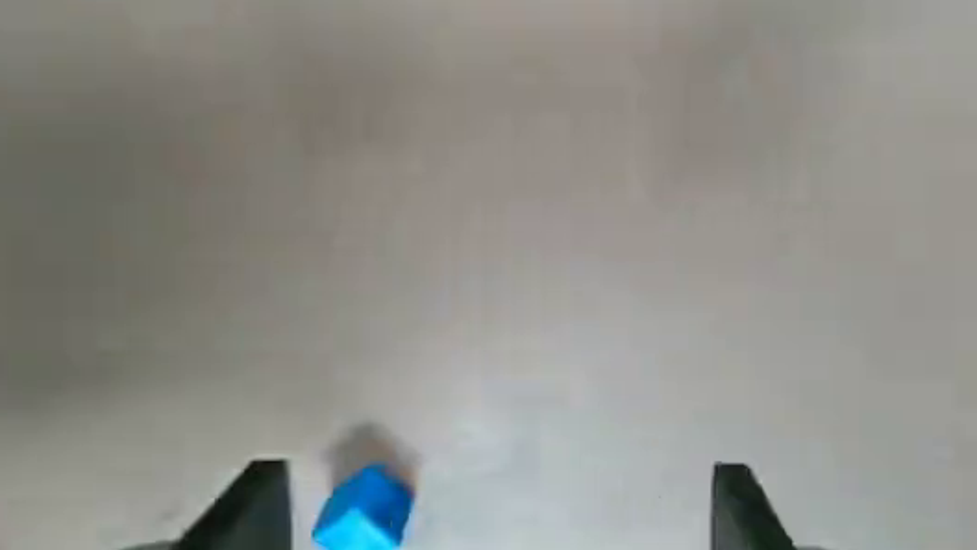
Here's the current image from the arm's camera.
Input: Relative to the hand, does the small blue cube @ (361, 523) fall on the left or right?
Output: left
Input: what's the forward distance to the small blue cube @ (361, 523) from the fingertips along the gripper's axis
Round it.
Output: about 5 centimetres
